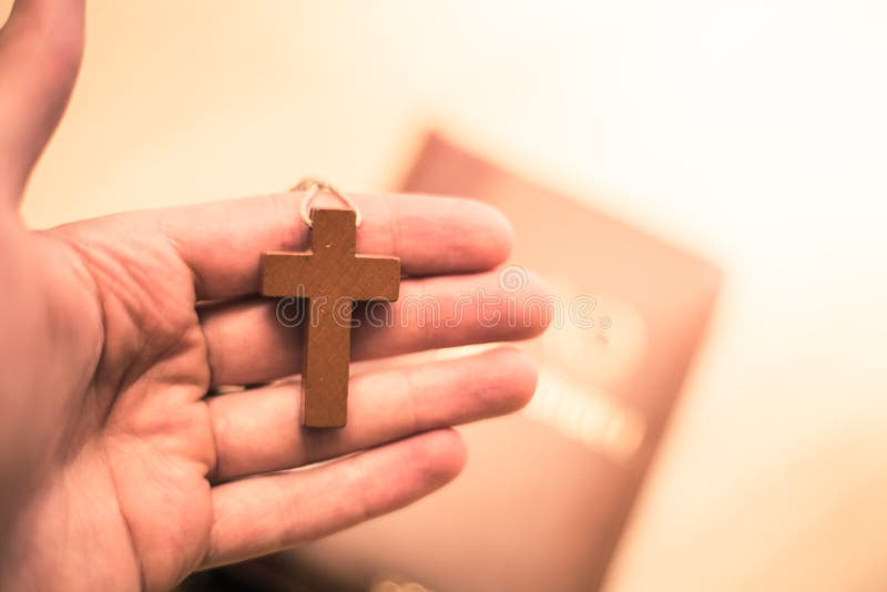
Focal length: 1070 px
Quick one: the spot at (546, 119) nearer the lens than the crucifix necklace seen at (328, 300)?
No.

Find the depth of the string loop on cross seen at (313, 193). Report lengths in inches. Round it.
9 in.

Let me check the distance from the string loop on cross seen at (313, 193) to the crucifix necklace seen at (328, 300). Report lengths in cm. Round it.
2 cm.

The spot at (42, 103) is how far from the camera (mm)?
186 mm.

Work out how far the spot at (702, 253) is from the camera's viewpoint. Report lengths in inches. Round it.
11 in.

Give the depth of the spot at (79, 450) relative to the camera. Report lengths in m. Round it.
0.20 m.

